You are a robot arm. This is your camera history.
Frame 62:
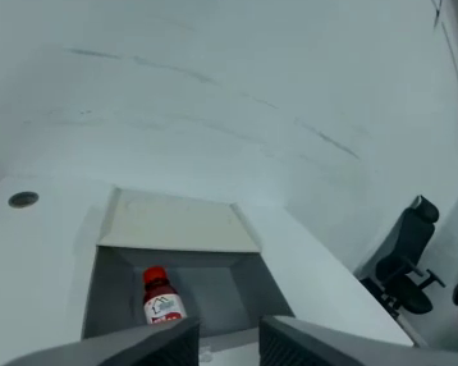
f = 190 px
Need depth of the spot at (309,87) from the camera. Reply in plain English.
The spot at (309,87) is at a depth of 538mm.
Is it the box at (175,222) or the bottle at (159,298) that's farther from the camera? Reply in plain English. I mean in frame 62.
Comparing the box at (175,222) with the bottle at (159,298), the object at greater depth is the box.
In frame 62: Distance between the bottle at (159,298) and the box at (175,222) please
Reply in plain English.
The real-world distance between the bottle at (159,298) and the box at (175,222) is approximately 114mm.
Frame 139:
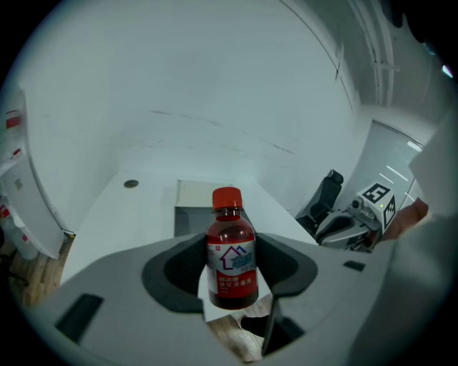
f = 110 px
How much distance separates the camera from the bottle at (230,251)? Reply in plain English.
The z-distance from the camera to the bottle at (230,251) is 73mm.
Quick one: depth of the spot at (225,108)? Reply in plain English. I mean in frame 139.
The spot at (225,108) lies at roughly 449mm from the camera.
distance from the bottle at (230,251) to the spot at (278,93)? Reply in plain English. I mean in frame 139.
A string stretched from the bottle at (230,251) to the spot at (278,93) would measure 744mm.
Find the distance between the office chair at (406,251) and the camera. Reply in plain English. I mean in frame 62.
The office chair at (406,251) sits 1201mm from the camera.
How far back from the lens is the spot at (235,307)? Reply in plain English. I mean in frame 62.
Relative to the camera, the spot at (235,307) sits at a depth of 241mm.
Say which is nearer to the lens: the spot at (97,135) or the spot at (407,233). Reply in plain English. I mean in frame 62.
In the depth comparison of the spot at (97,135) and the spot at (407,233), the closer one is the spot at (97,135).
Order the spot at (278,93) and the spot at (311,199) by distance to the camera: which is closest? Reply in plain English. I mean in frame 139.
Of the two, the spot at (278,93) and the spot at (311,199), the one nearest the camera is the spot at (278,93).
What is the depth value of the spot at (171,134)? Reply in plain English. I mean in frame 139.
The estimated depth of the spot at (171,134) from the camera is 420mm.
